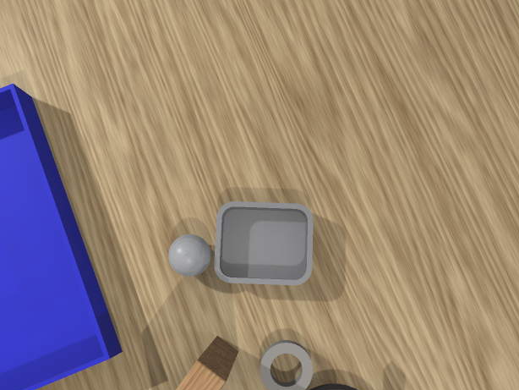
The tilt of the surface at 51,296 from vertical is 90°.
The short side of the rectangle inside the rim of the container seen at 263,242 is 0.071 m.
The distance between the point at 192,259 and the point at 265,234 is 0.084 m.
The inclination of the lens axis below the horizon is 81°.
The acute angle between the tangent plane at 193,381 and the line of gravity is 90°.
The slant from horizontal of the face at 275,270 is 0°.
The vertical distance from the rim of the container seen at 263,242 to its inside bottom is 0.021 m.
